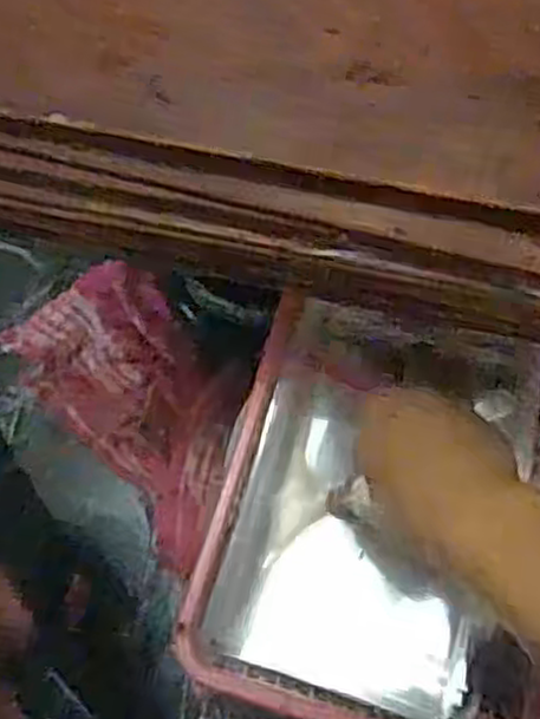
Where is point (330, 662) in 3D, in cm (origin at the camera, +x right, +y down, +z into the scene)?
(3.4, 16.7, 50.8)

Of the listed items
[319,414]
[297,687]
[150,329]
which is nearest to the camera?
[297,687]

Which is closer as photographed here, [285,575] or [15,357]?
[285,575]

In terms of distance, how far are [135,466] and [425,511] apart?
36.2 cm

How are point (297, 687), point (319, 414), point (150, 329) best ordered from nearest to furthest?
point (297, 687), point (319, 414), point (150, 329)

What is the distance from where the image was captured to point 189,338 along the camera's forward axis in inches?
29.70

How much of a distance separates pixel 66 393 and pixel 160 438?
0.099m

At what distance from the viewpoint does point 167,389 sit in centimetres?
75.0

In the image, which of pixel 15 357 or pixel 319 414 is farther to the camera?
pixel 15 357

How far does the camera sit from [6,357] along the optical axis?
0.795 m

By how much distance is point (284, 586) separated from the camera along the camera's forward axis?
1.713 ft

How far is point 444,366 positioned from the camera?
53.7 cm

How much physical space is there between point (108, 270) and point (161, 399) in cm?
13.6

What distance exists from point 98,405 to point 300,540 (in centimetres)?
29.0

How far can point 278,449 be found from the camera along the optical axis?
54.6 centimetres

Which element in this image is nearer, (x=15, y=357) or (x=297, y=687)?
(x=297, y=687)

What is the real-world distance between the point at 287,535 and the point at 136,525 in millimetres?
221

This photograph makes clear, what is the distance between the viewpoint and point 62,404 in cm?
77.4

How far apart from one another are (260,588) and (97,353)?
0.325 metres

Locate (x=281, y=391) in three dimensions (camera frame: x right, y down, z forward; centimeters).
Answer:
(0.7, 1.8, 54.8)

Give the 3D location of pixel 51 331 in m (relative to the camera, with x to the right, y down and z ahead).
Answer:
(-0.196, -0.028, 0.794)

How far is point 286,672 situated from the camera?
1.645 ft

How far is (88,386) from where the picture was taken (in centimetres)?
77.1
